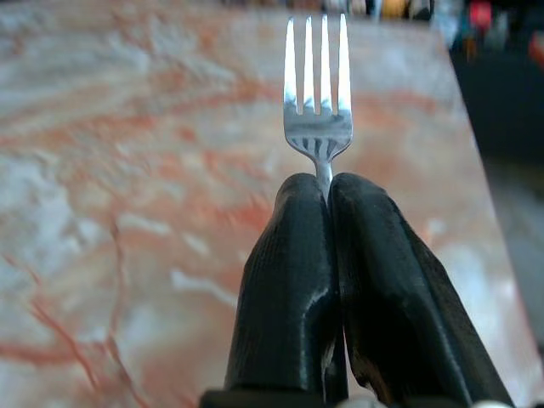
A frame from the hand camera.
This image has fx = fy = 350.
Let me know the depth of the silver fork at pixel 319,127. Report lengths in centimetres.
~11.7 centimetres.
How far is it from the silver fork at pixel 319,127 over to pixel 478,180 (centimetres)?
~21.0 centimetres.
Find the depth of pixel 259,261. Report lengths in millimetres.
~65 millimetres.
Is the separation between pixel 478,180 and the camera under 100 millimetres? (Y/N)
N.
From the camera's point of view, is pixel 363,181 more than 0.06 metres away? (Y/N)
Y.
